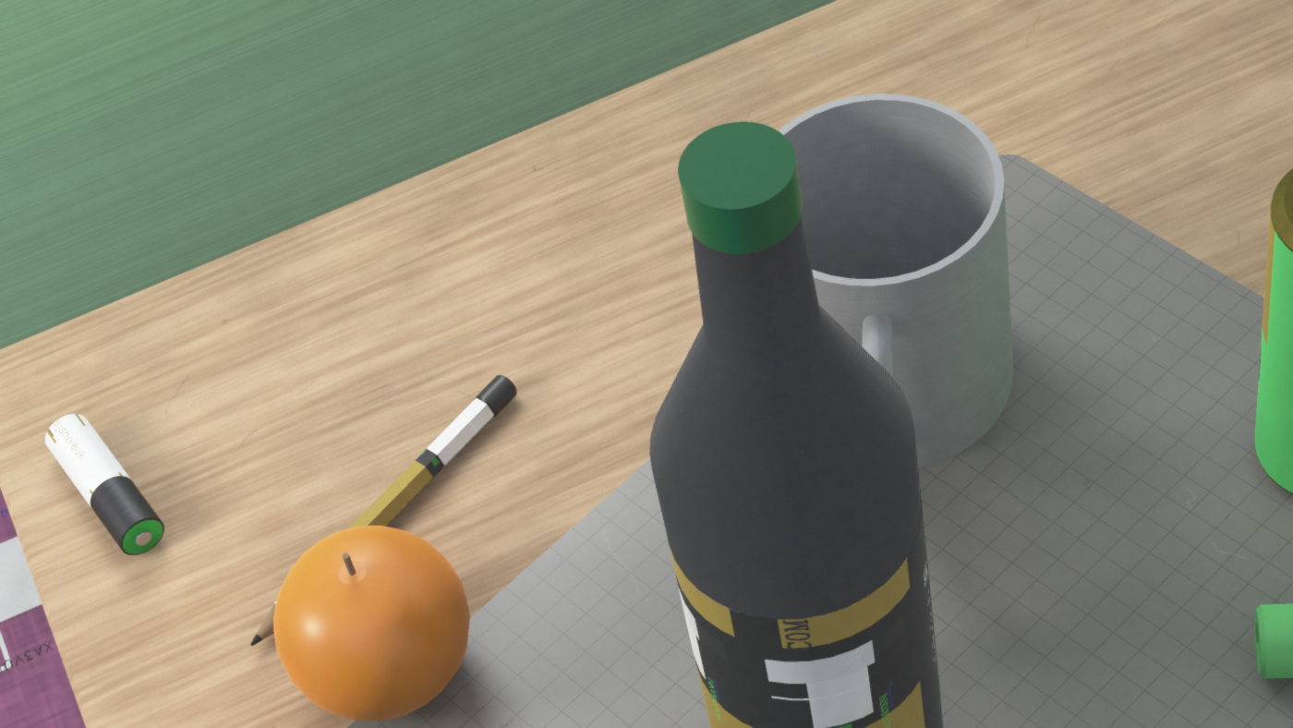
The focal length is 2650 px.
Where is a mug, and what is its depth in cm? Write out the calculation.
Pixel: (903, 219)
Opposite edges: (878, 94), (960, 450)
Apparent span = sqrt((960 - 878)^2 + (450 - 94)^2) = 365 px
True span ≈ 13.4 cm
Distance from the camera = focal length * true span / apparent span = 2650 * 13.4 / 365 = 97.3 cm
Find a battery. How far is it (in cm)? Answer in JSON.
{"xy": [104, 484], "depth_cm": 99.8}
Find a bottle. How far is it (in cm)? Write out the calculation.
Pixel: (788, 473)
Opposite edges: (650, 443), (912, 417)
Apparent span = sqrt((912 - 650)^2 + (443 - 417)^2) = 263 px
True span ≈ 7.4 cm
Distance from the camera = focal length * true span / apparent span = 2650 * 7.4 / 263 = 74.6 cm
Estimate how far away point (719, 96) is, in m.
1.107
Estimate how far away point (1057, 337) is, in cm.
100.2
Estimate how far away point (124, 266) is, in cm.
122.1
